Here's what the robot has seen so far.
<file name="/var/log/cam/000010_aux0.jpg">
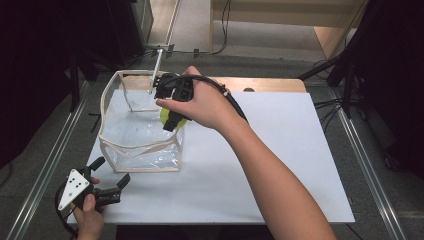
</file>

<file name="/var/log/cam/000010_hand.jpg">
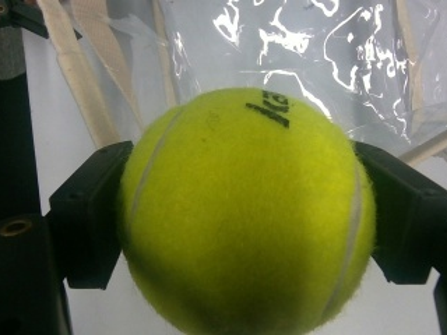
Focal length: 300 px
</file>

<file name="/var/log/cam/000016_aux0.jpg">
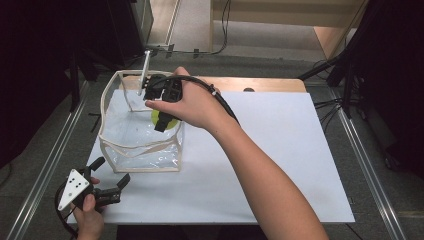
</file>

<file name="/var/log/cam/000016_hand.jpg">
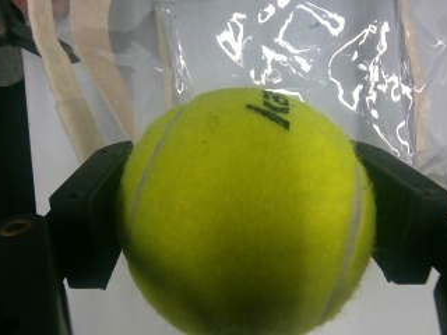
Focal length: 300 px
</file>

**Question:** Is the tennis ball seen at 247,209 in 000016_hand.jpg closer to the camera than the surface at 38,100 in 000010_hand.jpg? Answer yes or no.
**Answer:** yes

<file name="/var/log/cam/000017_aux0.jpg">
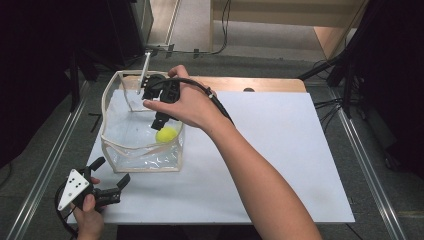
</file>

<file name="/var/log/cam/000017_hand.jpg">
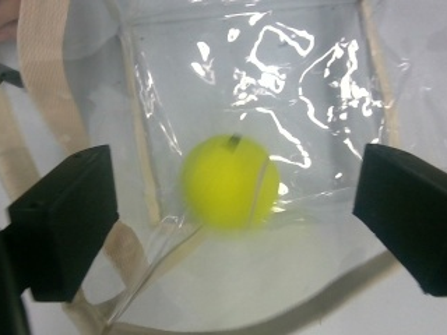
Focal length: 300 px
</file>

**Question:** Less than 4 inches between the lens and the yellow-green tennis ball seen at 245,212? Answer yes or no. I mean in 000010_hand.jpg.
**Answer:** yes

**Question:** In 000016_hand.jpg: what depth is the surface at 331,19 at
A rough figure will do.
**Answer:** 12 inches

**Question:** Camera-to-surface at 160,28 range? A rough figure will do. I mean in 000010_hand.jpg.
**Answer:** 12 inches

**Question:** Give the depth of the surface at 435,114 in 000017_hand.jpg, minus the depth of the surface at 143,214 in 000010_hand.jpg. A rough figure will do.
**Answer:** 9 inches

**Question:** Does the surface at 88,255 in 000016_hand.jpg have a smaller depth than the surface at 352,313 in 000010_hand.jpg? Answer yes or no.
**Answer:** yes

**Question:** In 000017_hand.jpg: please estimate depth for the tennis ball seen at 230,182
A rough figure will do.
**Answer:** 11 inches

